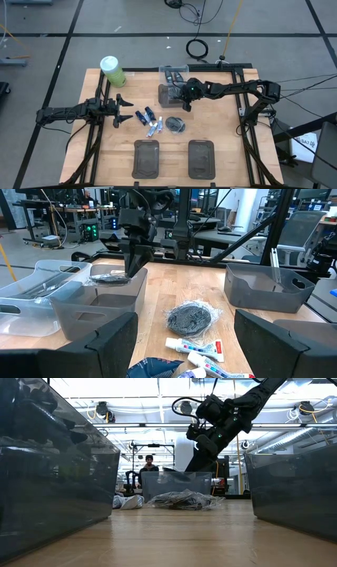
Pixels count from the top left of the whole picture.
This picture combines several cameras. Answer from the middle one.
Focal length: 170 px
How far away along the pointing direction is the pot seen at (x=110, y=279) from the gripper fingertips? About 245 millimeters along the axis.
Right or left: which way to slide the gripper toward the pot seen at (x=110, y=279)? Left, no doubt.
